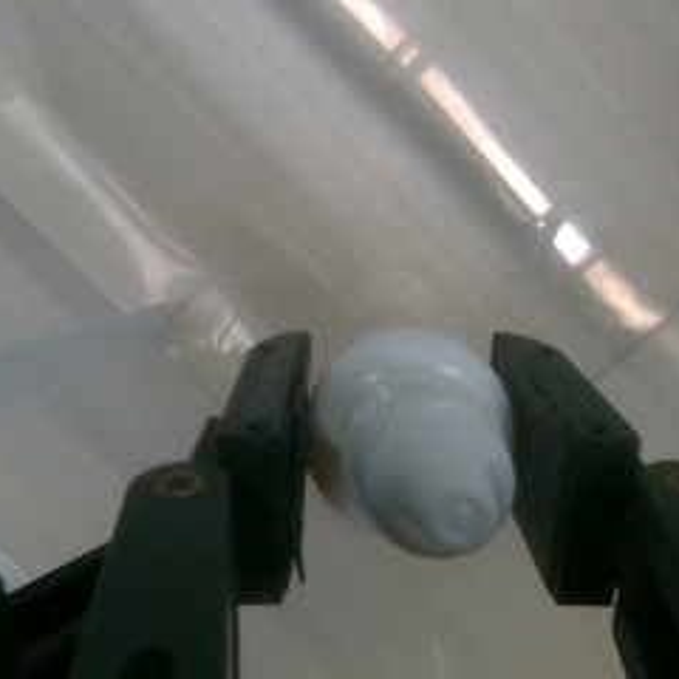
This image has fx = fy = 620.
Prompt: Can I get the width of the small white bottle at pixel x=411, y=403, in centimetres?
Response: Roughly 2.5 centimetres.

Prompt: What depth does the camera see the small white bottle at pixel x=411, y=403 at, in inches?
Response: Roughly 3.1 inches.

